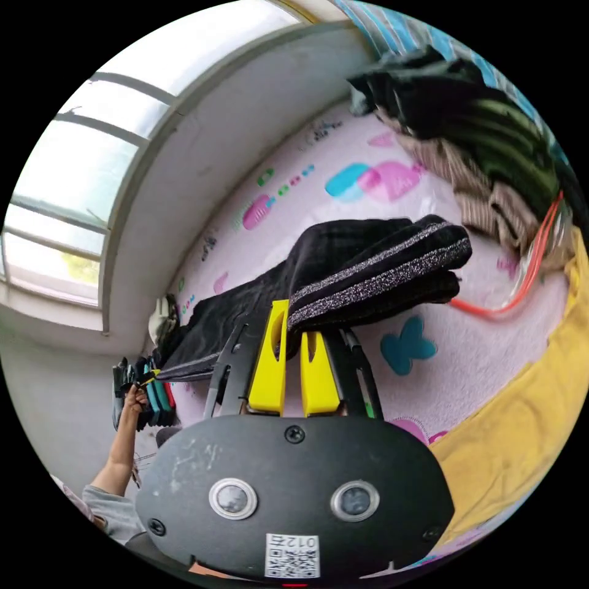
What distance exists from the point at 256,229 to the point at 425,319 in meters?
0.600

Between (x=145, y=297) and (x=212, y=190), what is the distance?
40.50 inches

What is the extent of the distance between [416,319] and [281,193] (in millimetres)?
599

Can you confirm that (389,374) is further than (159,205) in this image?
No

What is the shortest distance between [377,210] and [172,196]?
95.6cm

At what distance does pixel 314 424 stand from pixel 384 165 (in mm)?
590

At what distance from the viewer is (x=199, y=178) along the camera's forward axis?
2.191ft

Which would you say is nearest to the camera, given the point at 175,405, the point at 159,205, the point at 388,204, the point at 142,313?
the point at 388,204

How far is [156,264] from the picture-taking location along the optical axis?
939mm

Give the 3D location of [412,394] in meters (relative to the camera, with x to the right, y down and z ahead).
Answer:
(0.222, 0.179, 0.253)

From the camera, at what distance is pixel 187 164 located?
22.48 inches

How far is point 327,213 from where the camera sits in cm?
44.5

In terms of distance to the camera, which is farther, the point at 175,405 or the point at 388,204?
the point at 175,405

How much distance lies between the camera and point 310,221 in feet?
1.549

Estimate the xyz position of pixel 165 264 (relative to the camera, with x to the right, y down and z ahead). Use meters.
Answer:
(-0.903, -0.246, 0.979)

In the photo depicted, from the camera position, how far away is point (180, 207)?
2.429 ft

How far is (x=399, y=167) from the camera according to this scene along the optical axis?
0.341m

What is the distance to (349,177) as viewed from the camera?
0.426 meters

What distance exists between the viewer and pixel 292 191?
0.543m

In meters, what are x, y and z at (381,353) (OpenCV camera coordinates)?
(0.169, 0.105, 0.304)

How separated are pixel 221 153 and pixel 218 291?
680 mm

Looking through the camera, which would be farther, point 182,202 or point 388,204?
point 182,202

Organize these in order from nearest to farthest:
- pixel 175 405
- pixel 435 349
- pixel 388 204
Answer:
pixel 435 349 → pixel 388 204 → pixel 175 405
